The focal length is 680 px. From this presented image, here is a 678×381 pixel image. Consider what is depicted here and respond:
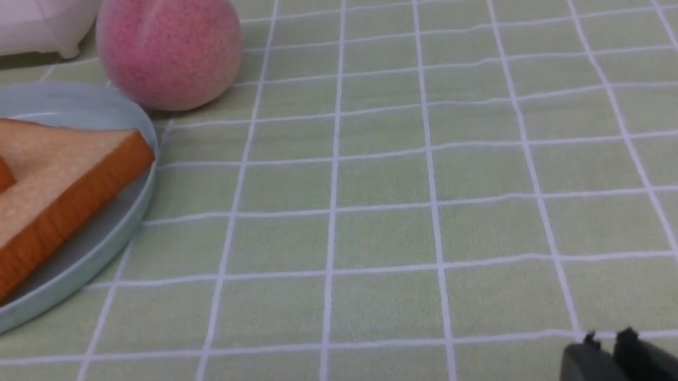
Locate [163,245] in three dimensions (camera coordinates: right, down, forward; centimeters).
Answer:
(-8.2, 2.6, 32.0)

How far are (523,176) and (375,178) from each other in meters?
0.070

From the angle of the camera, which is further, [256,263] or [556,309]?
[256,263]

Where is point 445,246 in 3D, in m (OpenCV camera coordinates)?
(0.046, 0.024, 0.297)

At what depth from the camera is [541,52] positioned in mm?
402

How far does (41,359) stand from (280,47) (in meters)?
0.249

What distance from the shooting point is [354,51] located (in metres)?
0.432

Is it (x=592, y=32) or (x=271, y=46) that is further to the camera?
(x=271, y=46)

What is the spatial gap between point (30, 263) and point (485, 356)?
18.8 cm

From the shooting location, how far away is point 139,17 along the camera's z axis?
1.139 feet

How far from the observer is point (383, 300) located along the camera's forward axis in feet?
0.912

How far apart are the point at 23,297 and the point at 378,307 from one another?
14.5 cm

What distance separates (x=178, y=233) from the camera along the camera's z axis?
1.064ft

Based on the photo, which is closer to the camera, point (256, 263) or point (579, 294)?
point (579, 294)

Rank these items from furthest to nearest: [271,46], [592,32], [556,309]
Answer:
[271,46] > [592,32] > [556,309]

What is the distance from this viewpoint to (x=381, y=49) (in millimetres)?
429

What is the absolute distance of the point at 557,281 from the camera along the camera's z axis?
274 millimetres

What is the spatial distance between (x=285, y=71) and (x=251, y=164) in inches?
3.51

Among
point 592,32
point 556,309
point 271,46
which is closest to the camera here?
point 556,309

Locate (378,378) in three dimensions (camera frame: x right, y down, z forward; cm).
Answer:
(1.5, 7.0, 25.1)

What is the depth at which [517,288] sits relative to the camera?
0.899 feet

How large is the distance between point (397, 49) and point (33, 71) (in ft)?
0.792

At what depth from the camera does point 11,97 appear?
405mm
